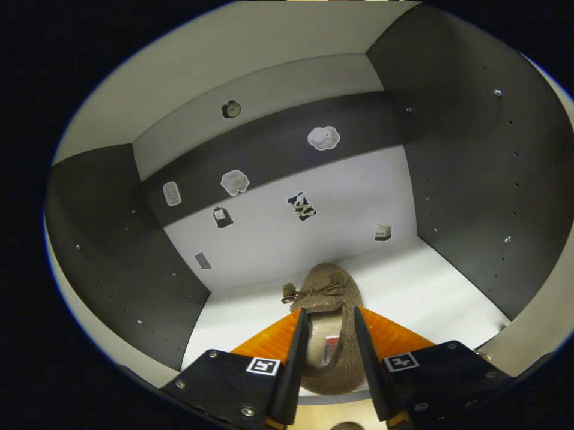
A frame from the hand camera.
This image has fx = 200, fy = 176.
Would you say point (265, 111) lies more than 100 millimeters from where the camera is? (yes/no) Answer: Yes.
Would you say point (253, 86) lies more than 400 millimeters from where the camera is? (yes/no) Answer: No.
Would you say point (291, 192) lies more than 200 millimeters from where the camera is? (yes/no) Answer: Yes.
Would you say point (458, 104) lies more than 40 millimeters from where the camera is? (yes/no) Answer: Yes.
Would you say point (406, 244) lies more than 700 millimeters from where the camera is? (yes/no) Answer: No.
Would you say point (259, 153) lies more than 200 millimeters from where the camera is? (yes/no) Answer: Yes.
